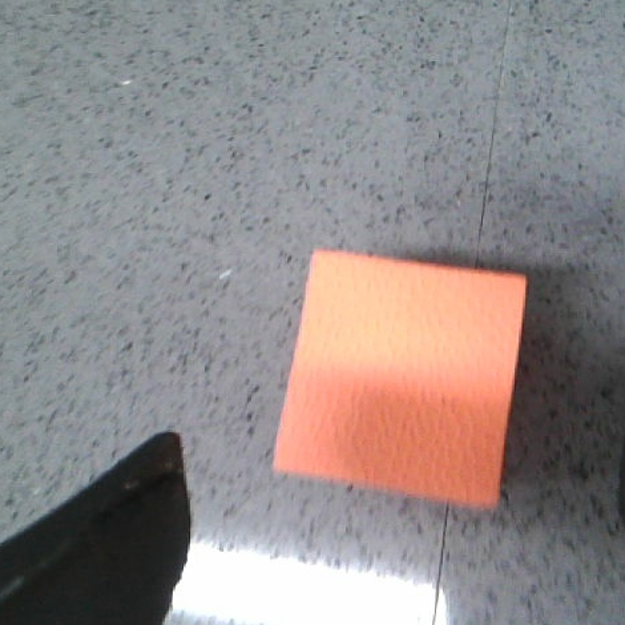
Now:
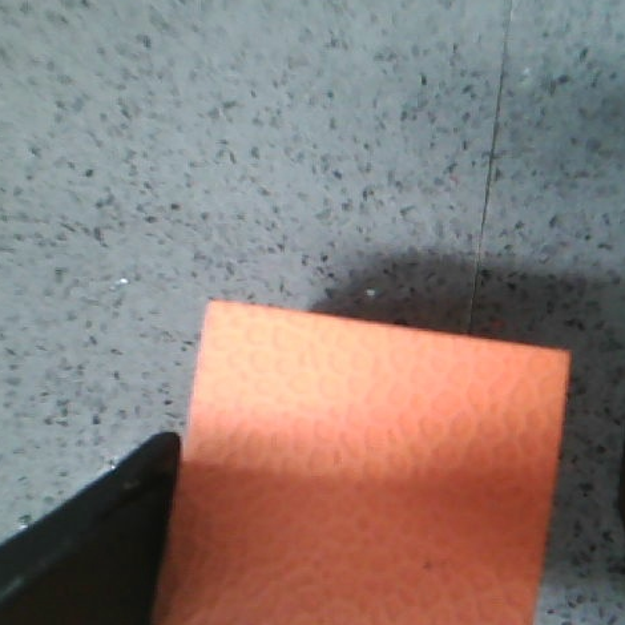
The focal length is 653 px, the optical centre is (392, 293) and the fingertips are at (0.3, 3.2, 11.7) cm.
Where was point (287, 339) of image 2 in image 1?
[360, 273]
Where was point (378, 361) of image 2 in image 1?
[414, 285]
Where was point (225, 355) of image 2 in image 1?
[323, 283]
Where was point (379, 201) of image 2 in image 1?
[408, 215]
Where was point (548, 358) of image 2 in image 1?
[513, 280]
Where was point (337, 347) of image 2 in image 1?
[390, 277]
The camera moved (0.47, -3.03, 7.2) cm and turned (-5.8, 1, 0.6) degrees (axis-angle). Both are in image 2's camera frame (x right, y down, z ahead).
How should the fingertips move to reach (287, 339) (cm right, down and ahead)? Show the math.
Match in image 1: (360, 273)
Lens distortion: small
Corrected for the turn = (360, 273) rotated by (5.8, -1, -0.6) degrees = (348, 207)
Shift in y = 207 - 339 = -132 px
Pixels from centre = 207 - 293 = -86 px
Depth = (focal length × move down - pixels from centre × move ahead) / shift = (653 × (-3.03) - (-86) × 7.2) / (-132) = (-1978.59 - (-619.2)) / (-132) = -1359.39 / (-132) = 10.3 cm
Right of the camera = (x - centre x) × depth / focal length = (287 - 392) × 10.3 / 653 = -1.7 cm
Down from the camera = (y - centre y) × depth / focal length = (339 - 293) × 10.3 / 653 = 0.7 cm
From the fingertips = (right, down, depth) - fingertips = (-1.7, 0.7, 10.3) - (0.3, 3.2, 11.7) = (-2.0, -2.5, -1.4) cm
Would closing now pinch that exact spot? no
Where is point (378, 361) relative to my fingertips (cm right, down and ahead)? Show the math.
Match in image 1: (414, 285)
Lens distortion: small
Corrected for the turn = (414, 285) rotated by (5.8, -1, -0.6) degrees = (402, 218)
Shift in y = 218 - 361 = -143 px
Pixels from centre = 218 - 293 = -75 px
Depth = (focal length × move down - pixels from centre × move ahead) / shift = (653 × (-3.03) - (-75) × 7.2) / (-143) = (-1978.59 - (-540)) / (-143) = -1438.59 / (-143) = 10.1 cm
Right of the camera = (x - centre x) × depth / focal length = (378 - 392) × 10.1 / 653 = -0.2 cm
Down from the camera = (y - centre y) × depth / focal length = (361 - 293) × 10.1 / 653 = 1.1 cm
From the fingertips = (right, down, depth) - fingertips = (-0.2, 1.1, 10.1) - (0.3, 3.2, 11.7) = (-0.5, -2.1, -1.6) cm
Would closing now pinch that exact spot? no
